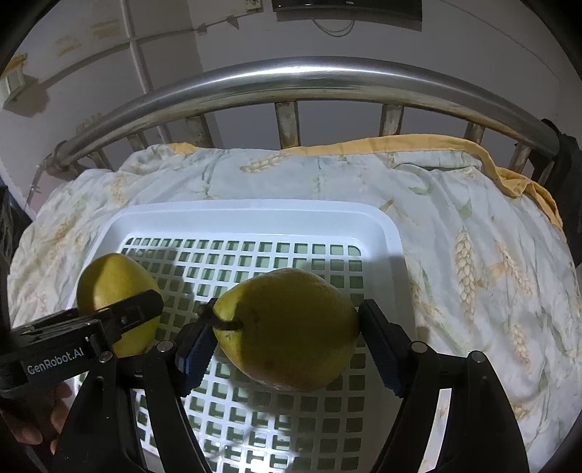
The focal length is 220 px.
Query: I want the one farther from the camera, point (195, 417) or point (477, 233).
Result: Point (477, 233).
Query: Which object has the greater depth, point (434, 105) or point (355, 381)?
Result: Point (434, 105).
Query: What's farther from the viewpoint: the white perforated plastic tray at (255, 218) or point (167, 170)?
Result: Point (167, 170).
